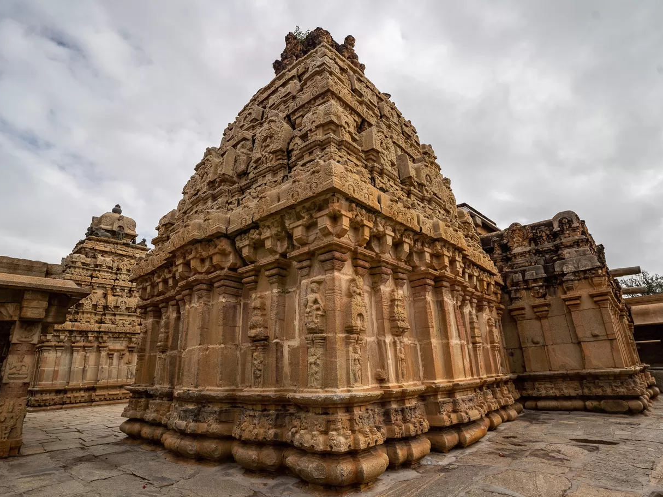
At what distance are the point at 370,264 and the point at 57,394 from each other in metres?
16.0

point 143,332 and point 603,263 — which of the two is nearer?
point 143,332

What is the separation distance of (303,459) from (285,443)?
618 mm

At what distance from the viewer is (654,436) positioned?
6.28 m

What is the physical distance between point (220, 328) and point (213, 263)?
3.79 feet

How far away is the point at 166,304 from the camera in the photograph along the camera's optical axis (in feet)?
26.6

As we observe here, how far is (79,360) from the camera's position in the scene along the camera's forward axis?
15688mm

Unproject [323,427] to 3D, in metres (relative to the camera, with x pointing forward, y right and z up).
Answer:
(4.25, -0.10, -2.09)

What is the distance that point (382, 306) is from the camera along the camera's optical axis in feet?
18.3

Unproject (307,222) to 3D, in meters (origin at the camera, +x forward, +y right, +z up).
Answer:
(5.16, -0.34, 0.37)

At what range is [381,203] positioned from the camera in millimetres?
5667

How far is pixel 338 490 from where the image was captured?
401cm

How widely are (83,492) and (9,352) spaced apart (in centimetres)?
357

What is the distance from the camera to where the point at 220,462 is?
5.23 m

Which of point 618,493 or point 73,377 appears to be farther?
point 73,377

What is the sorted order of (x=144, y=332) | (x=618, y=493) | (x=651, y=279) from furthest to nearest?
1. (x=651, y=279)
2. (x=144, y=332)
3. (x=618, y=493)

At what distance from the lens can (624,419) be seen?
800cm

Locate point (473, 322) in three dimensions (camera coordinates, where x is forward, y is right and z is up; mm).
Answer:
(8020, 3141, -1633)

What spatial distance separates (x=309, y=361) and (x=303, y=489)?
1390mm

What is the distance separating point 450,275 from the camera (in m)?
7.06

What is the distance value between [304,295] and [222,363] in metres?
1.89

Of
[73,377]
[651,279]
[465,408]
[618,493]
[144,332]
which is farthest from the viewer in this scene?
[651,279]

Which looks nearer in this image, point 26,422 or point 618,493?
point 618,493
